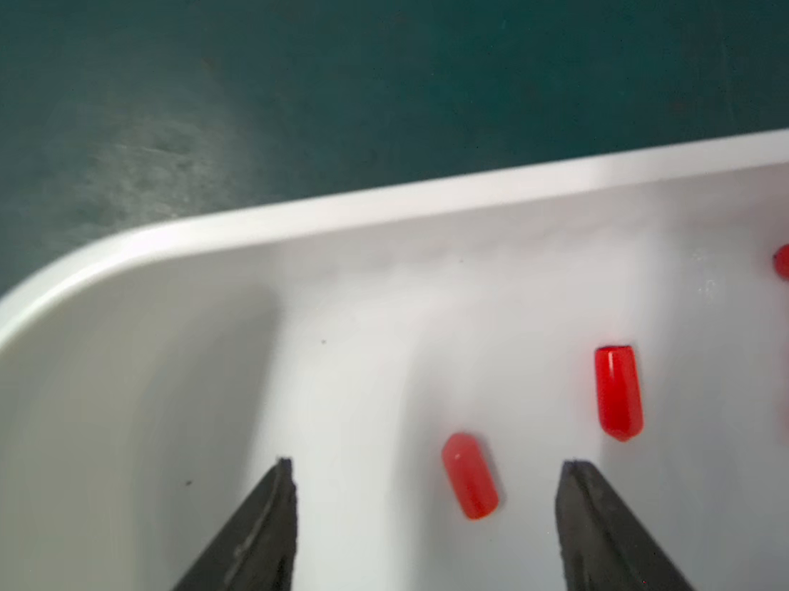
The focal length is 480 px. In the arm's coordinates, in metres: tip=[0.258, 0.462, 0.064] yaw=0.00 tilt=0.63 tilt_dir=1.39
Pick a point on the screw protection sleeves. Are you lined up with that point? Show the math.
Screw protection sleeves: at (469, 476)
Where the gripper would land, going straight down: (397, 432)
Gap right in the image ≈ 0.022 m
Gap up in the image ≈ -0.012 m
Image right, in the arm's axes = (cos(yaw), sin(yaw)) = (cos(0.00), sin(0.00)) = (1.000, 0.000)
Image up, in the arm's axes = (-sin(yaw), cos(yaw)) = (0.000, 1.000)
Move = gap right × image right + gap up × image up = 0.022 × (1.000, 0.000) + (-0.012) × (0.000, 1.000) = (0.022, -0.012) m
New position = tip + move = (0.258, 0.462) + (0.022, -0.012) = (0.280, 0.450) m
Length of the move = √(0.022² + (-0.012)²) = 0.025 m
Lined up (within 0.02 m)? 0.025 ≥ 0.02, so no
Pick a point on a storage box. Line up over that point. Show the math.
Storage box: at (389, 206)
Where the gripper would land, going straight down: (397, 432)
Gap right in the image ≈ -0.007 m
Gap up in the image ≈ 0.052 m
Image right, in the arm's axes = (cos(yaw), sin(yaw)) = (cos(0.00), sin(0.00)) = (1.000, 0.000)
Image up, in the arm's axes = (-sin(yaw), cos(yaw)) = (0.000, 1.000)
Move = gap right × image right + gap up × image up = -0.007 × (1.000, 0.000) + 0.052 × (0.000, 1.000) = (-0.007, 0.052) m
New position = tip + move = (0.258, 0.462) + (-0.007, 0.052) = (0.251, 0.514) m
Length of the move = √((-0.007)² + 0.052²) = 0.052 m
Lined up before the move (within 0.02 m)? 0.052 ≥ 0.02, so no
